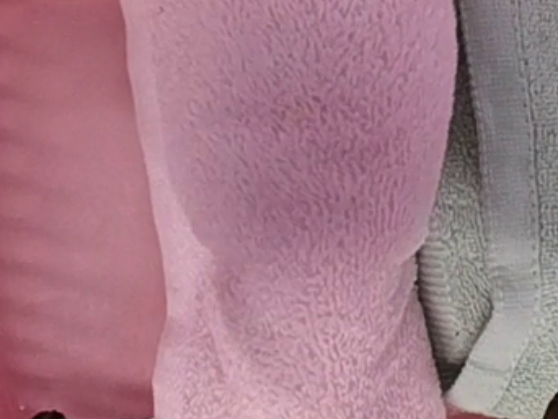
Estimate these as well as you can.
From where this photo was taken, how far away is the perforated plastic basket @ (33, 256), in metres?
0.174 m.
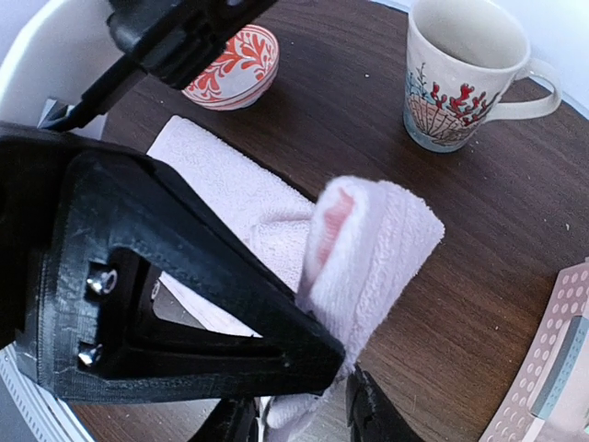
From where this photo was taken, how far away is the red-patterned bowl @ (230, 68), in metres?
0.342 m.
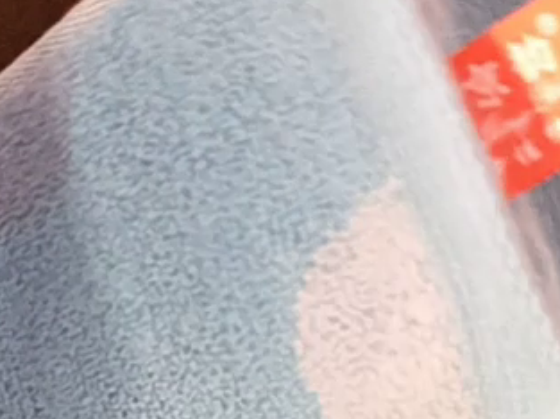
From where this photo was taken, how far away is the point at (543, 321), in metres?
0.063 m.
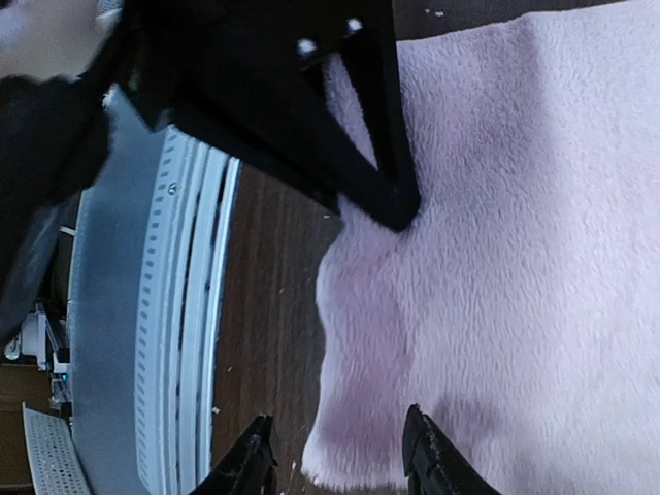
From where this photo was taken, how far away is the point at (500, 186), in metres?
0.106 m.
